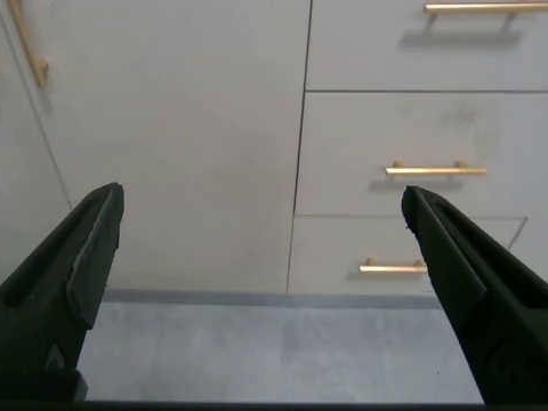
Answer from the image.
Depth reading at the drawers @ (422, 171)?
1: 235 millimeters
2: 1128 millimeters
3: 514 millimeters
3: 514 millimeters
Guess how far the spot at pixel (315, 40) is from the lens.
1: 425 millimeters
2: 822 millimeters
1: 425 millimeters
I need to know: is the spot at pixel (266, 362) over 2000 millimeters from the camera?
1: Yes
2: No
2: No
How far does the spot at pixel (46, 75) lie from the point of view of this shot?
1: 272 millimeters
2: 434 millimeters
2: 434 millimeters
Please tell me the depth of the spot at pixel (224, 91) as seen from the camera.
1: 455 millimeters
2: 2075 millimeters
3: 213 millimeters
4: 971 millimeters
1: 455 millimeters
